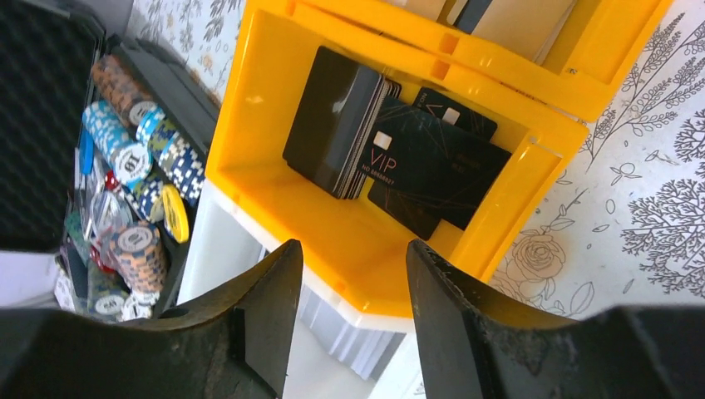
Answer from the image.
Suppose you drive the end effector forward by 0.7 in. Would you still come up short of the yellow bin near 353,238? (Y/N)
Y
